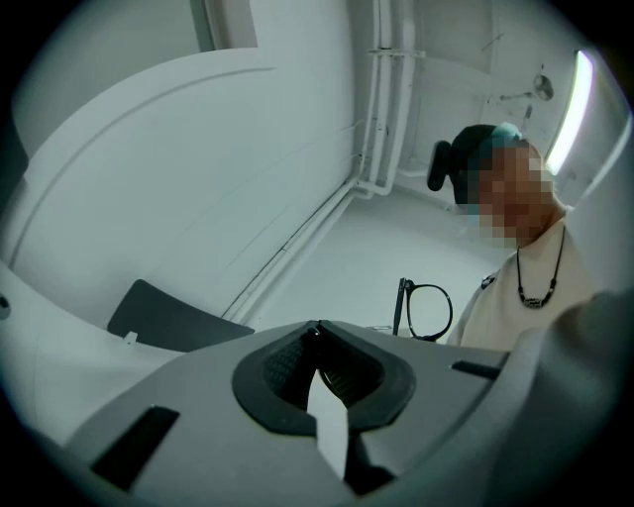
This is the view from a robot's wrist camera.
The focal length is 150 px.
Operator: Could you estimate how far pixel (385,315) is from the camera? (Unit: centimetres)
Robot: 108.7 cm or so.
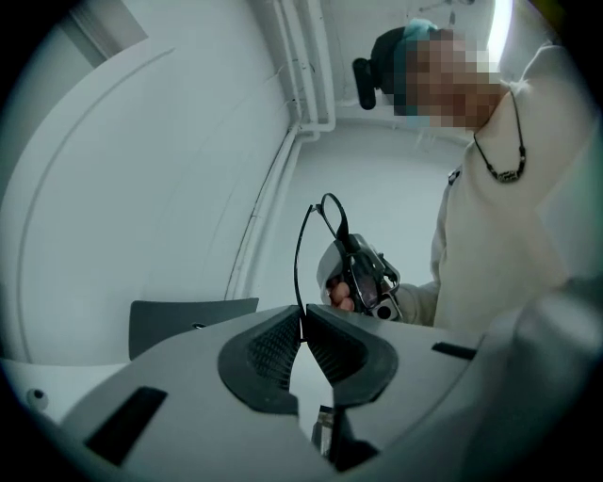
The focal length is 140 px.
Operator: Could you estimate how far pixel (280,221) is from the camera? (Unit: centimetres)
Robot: 128.8 cm or so.
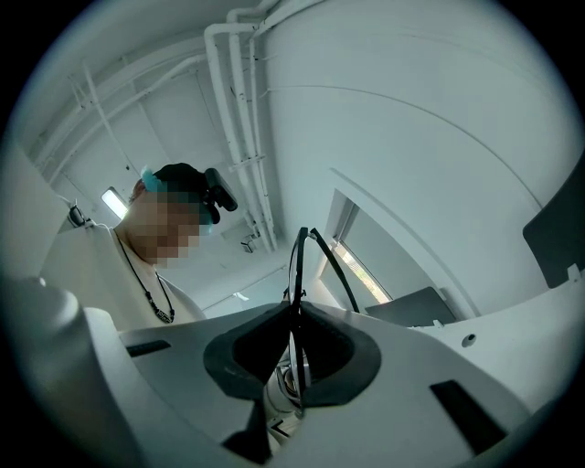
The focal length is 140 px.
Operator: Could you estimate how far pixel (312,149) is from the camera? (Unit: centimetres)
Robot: 93.8 cm or so.
